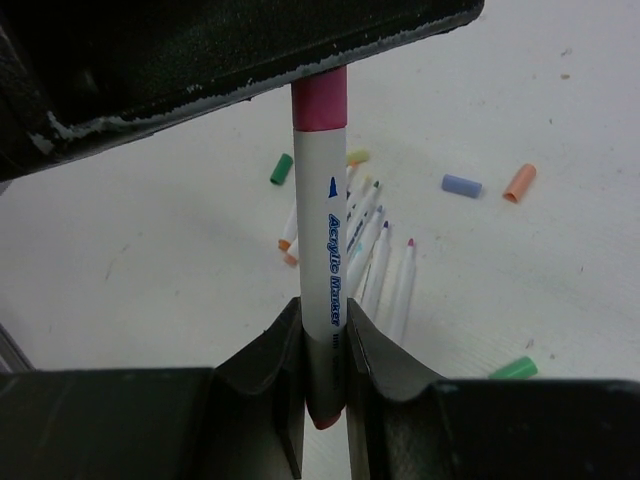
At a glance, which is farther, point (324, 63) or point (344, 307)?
point (344, 307)

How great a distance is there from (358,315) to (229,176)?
1.066ft

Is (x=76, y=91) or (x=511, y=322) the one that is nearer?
(x=76, y=91)

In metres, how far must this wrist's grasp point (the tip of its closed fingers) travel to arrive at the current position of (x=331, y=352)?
0.034

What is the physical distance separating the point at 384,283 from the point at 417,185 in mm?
92

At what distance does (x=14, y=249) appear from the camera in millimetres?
479

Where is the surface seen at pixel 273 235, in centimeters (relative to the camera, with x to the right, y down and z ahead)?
(-5.1, -1.0, 36.6)

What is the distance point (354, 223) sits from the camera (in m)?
0.335

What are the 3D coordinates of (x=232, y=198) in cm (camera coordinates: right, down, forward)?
(-9.7, -4.8, 39.8)

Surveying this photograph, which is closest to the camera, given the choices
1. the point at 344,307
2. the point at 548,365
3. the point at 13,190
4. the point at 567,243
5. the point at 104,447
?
the point at 104,447

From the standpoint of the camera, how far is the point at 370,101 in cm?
39.1

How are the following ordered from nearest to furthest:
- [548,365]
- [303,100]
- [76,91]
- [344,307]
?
[76,91] → [303,100] → [344,307] → [548,365]

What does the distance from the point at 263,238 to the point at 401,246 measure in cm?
12.9

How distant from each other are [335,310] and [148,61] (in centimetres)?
7.9

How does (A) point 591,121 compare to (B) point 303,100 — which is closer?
(B) point 303,100

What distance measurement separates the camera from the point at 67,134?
55mm

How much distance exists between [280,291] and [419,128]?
19.5cm

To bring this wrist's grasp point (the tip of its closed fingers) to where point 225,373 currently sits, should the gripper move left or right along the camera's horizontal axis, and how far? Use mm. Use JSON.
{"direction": "left", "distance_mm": 19}

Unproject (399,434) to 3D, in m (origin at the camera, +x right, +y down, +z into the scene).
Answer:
(0.009, 0.023, 0.049)

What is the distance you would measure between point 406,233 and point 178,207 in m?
0.243

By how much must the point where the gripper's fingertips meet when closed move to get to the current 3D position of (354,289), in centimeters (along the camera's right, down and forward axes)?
(2.3, 1.7, 17.0)

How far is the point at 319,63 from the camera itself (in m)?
0.070

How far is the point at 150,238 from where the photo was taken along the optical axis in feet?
1.355

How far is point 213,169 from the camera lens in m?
0.421

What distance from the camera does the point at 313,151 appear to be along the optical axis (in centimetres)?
10.2

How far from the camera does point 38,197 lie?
50.2 cm

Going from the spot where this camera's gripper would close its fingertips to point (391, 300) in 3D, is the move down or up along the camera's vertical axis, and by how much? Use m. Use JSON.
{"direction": "down", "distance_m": 0.025}
